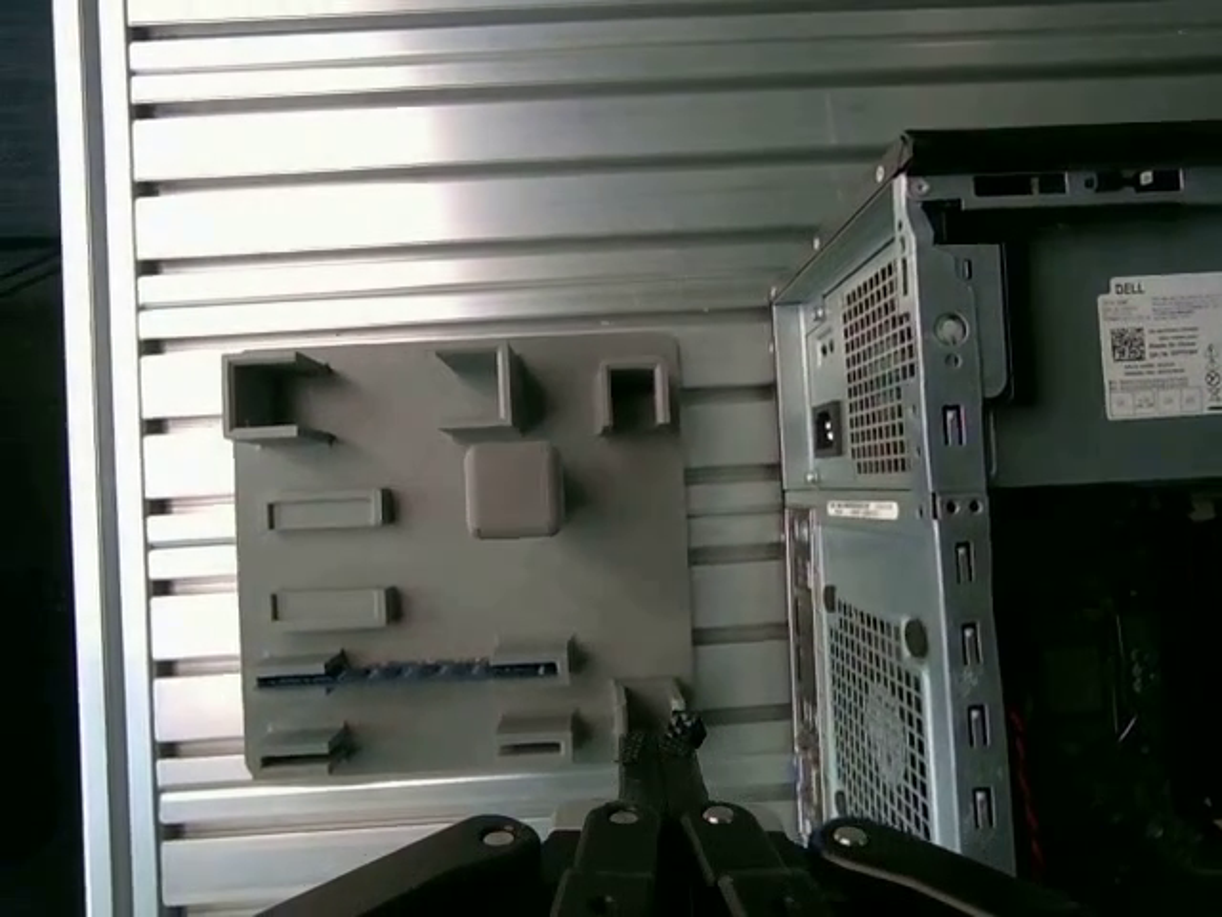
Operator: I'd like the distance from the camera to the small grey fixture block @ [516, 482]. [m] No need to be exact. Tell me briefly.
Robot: The estimated depth of the small grey fixture block @ [516, 482] from the camera is 0.23 meters.
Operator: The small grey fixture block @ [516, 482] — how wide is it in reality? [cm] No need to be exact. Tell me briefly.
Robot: The width across the small grey fixture block @ [516, 482] works out to 3 centimeters.
